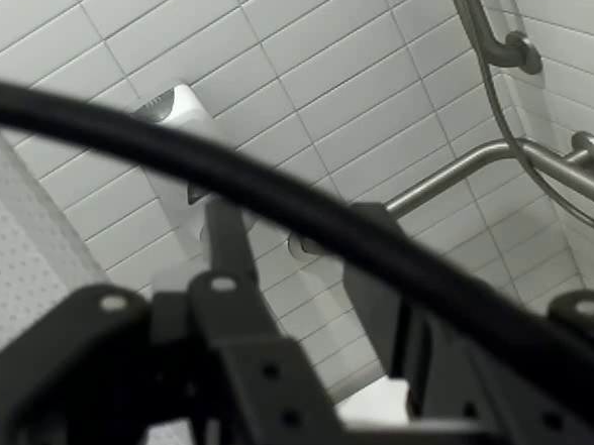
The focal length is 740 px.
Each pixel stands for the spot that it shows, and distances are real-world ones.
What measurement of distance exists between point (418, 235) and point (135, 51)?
73.5cm

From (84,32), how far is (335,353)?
2.983 ft

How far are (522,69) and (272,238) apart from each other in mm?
553

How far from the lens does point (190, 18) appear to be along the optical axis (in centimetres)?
122.3

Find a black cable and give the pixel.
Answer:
(42,109)

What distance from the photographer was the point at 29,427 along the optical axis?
90mm

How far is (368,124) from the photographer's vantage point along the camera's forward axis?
4.772 ft

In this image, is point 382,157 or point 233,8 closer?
point 233,8

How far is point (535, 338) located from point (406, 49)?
134.3 centimetres

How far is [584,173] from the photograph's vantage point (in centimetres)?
136.3

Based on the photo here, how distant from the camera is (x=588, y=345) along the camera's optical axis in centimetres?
12.4

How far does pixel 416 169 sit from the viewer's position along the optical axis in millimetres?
1545

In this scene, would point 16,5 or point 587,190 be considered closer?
point 16,5

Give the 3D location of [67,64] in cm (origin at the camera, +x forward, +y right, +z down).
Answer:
(118.7, -38.3, -26.6)

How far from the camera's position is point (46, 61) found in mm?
1170

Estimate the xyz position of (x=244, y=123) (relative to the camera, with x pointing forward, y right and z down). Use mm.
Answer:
(1360, -96, -182)

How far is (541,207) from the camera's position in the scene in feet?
5.60

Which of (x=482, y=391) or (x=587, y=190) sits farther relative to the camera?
(x=587, y=190)
